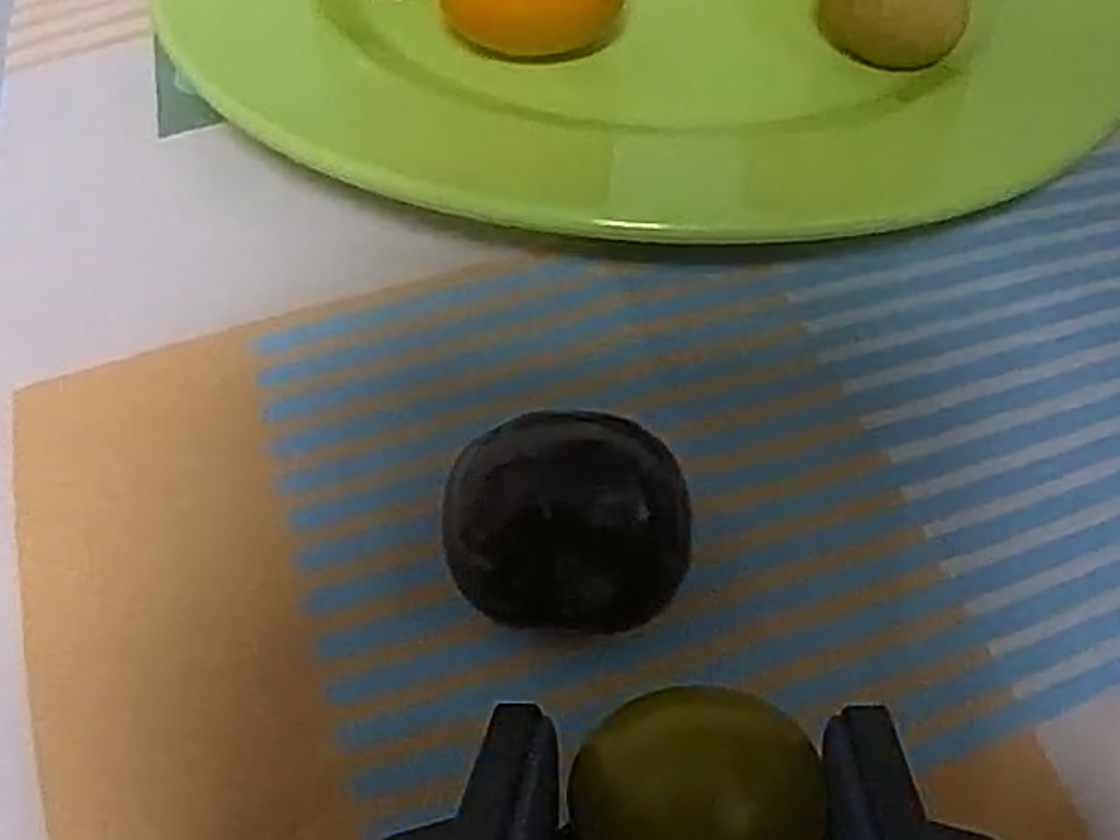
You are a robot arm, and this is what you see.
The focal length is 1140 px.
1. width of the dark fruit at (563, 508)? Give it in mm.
30 millimetres
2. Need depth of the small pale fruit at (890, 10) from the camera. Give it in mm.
202 millimetres
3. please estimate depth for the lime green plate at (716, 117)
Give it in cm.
20.1 centimetres
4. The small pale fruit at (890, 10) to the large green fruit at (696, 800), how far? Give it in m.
0.155 metres
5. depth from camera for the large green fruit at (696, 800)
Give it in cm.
10.7 centimetres
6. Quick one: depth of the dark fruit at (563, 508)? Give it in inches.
5.1 inches
